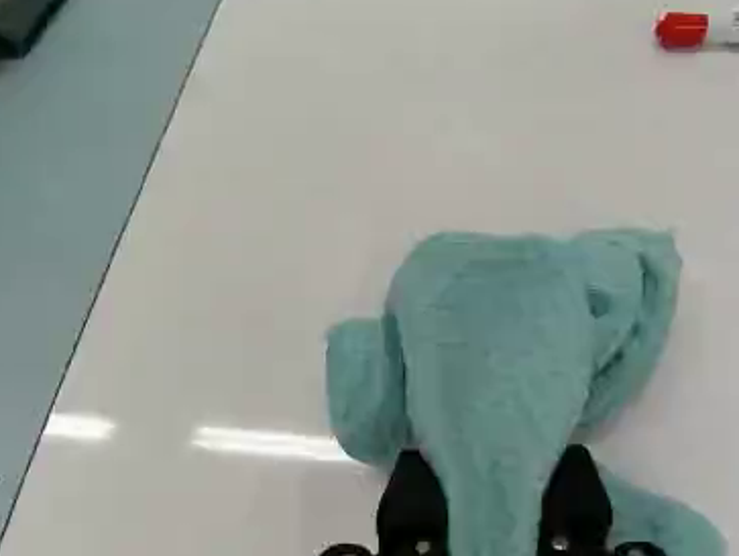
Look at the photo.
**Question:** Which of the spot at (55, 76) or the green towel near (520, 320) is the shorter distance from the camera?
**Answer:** The green towel near (520, 320)

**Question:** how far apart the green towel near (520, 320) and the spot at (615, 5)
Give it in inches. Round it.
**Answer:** 11 inches

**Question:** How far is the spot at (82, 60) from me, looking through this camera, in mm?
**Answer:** 1946 millimetres

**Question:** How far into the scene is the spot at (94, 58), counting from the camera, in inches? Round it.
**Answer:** 76 inches

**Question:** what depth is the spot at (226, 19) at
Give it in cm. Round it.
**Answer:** 41 centimetres

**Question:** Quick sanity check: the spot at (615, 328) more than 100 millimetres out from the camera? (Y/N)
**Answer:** Y

